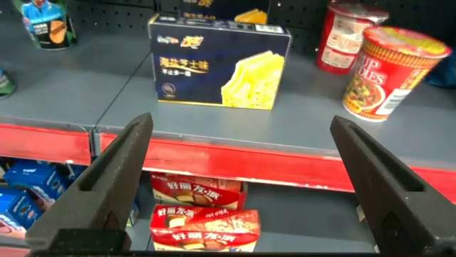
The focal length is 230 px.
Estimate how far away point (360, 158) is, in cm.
9.8
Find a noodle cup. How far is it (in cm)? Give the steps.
Pixel: (381, 71)
Opposite edges: (382, 121), (411, 31)
Size in pixels = √((411 - 382)² + (121 - 31)²) = 95 px
True size ≈ 12.2 cm
Depth = focal length · true size / size in pixels = 230 · 12.2 / 95 = 29.5 cm
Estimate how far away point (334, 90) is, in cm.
38.7
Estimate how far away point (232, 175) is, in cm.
27.6
